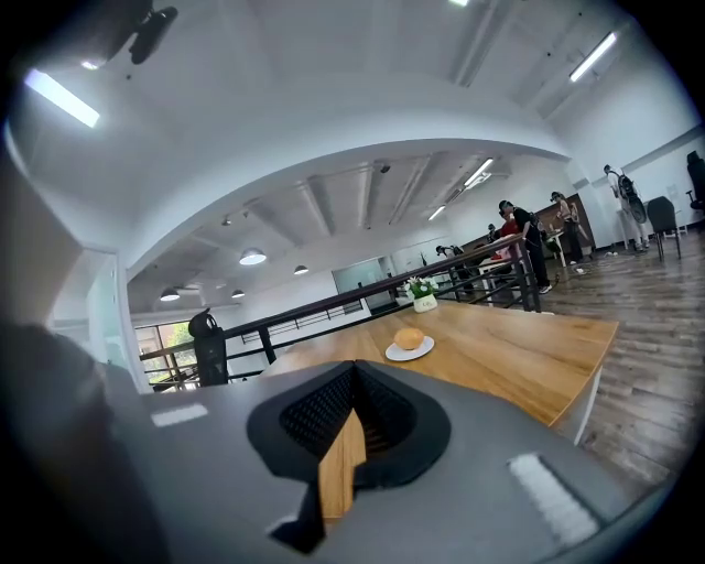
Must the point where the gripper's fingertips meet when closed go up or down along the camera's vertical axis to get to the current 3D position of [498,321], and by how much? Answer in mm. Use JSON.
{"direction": "down", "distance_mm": 80}

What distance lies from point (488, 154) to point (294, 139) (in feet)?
14.758

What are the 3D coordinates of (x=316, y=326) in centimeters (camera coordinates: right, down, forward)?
(-153.1, 198.9, 663.1)

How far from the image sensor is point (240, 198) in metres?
1.381

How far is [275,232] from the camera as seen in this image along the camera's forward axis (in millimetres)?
4941

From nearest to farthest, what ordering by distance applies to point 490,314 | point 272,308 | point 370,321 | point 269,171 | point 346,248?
point 490,314, point 370,321, point 269,171, point 272,308, point 346,248

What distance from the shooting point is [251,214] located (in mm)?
3607

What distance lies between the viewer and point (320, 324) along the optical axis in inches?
264.04

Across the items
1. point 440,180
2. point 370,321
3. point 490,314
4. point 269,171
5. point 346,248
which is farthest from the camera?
point 346,248

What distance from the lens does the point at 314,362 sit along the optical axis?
62.7 cm

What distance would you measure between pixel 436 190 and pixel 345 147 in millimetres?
4875

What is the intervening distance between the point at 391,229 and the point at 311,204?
362.9 centimetres

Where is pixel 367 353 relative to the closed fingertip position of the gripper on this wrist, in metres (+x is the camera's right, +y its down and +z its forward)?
(0.057, 0.219, 0.468)

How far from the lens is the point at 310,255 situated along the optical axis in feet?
21.013

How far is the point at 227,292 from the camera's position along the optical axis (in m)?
5.683

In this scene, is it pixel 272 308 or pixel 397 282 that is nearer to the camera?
pixel 397 282

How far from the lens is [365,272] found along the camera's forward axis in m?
6.848

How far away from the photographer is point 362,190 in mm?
4422

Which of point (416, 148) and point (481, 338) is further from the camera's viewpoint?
point (416, 148)

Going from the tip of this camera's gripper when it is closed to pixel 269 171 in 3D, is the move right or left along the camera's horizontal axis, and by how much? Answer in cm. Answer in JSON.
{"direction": "left", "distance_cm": 75.4}

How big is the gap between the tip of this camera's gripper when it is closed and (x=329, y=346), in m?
0.764

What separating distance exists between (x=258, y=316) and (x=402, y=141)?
261.14 inches

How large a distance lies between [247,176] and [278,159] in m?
0.332

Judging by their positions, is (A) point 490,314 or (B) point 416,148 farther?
(B) point 416,148

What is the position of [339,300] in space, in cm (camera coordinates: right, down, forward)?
(-10.2, 15.9, 121.1)

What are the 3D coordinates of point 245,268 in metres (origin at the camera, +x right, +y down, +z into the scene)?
(-4.262, -0.408, 5.837)

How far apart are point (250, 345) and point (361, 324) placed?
303.61 inches
